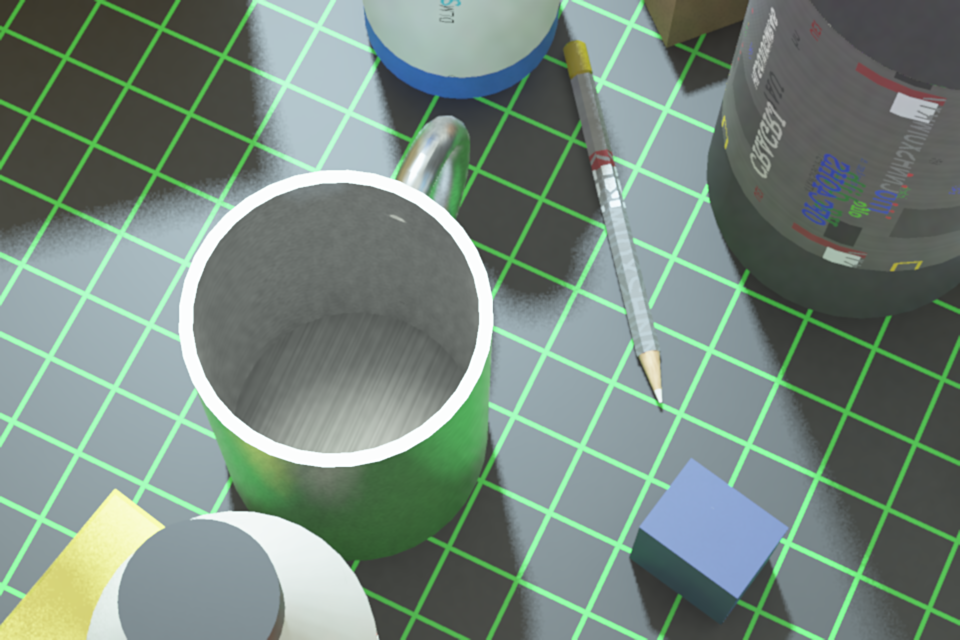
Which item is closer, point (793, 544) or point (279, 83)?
point (793, 544)

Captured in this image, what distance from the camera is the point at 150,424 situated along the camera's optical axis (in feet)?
1.991

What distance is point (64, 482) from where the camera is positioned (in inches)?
23.67

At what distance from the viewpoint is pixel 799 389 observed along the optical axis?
0.612 m

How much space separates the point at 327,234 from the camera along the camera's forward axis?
0.554 meters

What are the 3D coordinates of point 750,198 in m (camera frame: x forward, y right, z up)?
(0.586, 0.075, 0.033)

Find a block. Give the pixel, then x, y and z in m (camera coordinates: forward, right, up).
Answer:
[706,541], at (0.560, 0.060, -0.058)

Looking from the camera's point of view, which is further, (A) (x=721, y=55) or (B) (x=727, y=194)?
(A) (x=721, y=55)

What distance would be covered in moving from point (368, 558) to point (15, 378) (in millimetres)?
115

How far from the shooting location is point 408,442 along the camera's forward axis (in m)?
0.500

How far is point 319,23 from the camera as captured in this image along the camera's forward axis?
64.8 cm

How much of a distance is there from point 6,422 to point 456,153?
15.4cm

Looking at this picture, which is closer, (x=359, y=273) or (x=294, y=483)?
(x=294, y=483)

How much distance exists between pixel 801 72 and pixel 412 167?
0.330 ft

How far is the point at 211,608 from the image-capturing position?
392mm

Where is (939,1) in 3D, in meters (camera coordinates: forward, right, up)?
(0.440, 0.095, 0.066)

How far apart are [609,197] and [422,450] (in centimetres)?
14.3

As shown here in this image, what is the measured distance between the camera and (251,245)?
53.8 centimetres
